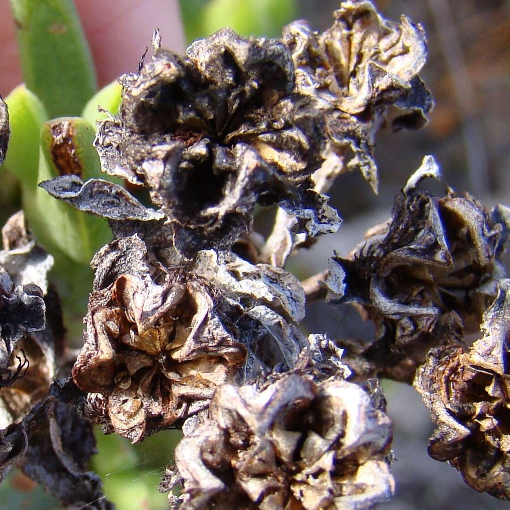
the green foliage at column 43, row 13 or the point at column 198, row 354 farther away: the green foliage at column 43, row 13
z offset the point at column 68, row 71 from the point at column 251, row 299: 0.020 m
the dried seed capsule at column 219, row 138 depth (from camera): 0.068 m
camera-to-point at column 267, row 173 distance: 0.065 m
